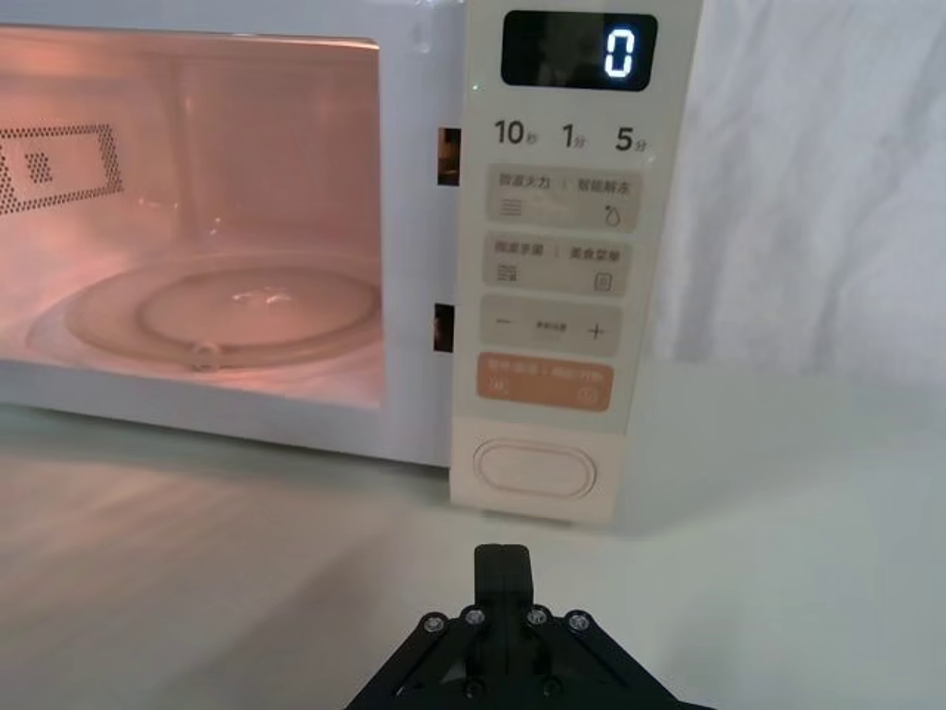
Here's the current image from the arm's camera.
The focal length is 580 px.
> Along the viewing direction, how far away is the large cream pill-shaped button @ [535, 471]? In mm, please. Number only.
275
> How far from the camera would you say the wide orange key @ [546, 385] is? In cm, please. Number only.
25.6
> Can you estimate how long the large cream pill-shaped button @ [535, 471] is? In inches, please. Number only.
2.3
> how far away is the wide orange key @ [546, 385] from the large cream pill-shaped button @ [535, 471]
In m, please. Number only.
0.046
